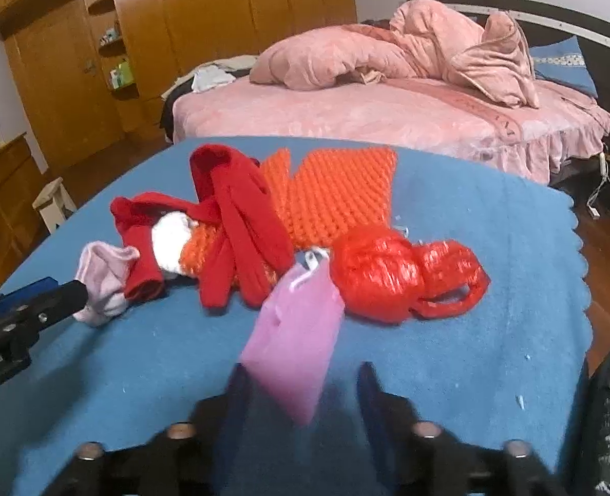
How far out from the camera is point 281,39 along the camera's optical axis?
2.69 metres

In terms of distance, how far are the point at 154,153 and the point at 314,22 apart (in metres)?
2.10

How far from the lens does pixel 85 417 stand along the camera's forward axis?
5.41 inches

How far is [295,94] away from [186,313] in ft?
2.75

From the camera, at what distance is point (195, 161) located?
0.23 meters

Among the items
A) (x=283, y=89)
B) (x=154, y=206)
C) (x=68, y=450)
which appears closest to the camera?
(x=68, y=450)

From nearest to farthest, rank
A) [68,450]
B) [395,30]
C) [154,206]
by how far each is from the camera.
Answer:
[68,450] < [154,206] < [395,30]

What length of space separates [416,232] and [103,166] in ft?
9.76

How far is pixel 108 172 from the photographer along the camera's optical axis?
7.263 ft

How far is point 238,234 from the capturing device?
0.622ft

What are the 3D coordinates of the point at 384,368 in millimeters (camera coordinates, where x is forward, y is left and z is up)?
(148, -41, -60)

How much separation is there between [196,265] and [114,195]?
0.29 metres

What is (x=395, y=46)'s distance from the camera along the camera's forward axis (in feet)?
3.15

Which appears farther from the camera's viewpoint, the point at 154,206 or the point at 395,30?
the point at 395,30

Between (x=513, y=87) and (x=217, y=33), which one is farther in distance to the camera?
(x=217, y=33)

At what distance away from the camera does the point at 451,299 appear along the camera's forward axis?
0.17m

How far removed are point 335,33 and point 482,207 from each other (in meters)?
0.91

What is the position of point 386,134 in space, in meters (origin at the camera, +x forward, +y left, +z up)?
(0.555, -0.151, 0.215)

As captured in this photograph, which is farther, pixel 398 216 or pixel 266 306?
pixel 398 216

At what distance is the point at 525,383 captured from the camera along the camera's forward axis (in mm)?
125

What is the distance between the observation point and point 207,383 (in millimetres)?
153

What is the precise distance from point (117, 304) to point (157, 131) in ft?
10.02

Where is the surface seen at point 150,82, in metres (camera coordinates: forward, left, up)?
(2.377, 1.398, 1.578)
